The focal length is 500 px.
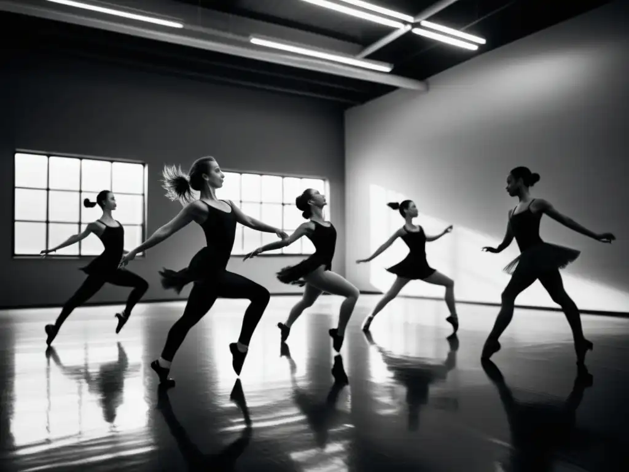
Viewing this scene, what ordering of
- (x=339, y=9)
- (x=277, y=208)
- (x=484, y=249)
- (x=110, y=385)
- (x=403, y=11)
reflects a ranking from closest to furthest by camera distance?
(x=110, y=385), (x=484, y=249), (x=339, y=9), (x=403, y=11), (x=277, y=208)

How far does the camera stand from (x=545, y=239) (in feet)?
26.0

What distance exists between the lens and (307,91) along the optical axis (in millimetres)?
11398

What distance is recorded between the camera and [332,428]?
6.79 ft

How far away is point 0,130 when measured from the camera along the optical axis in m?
8.51

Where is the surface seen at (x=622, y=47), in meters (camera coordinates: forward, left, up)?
(7.10, -4.37, 2.68)

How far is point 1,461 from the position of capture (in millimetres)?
1732

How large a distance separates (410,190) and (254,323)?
8.09m

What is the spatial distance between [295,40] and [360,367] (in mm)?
6919

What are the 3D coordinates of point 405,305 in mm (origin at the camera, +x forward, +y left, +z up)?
(8602, -1556, -1198)

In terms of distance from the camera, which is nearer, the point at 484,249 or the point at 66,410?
the point at 66,410

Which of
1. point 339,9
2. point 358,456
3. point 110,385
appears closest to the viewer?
point 358,456

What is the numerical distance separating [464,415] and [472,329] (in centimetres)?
331

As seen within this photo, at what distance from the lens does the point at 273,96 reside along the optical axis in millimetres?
11359

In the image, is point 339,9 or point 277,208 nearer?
point 339,9

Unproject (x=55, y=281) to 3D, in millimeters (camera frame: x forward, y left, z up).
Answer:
(8875, 4589, -800)

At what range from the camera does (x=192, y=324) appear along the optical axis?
2.95 m

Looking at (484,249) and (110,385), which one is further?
(484,249)

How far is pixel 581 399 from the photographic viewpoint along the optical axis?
99.0 inches

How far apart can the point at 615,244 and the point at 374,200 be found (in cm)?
539

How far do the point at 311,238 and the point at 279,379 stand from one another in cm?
123

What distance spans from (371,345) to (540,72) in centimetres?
617

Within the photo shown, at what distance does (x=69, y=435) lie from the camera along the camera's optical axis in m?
2.02
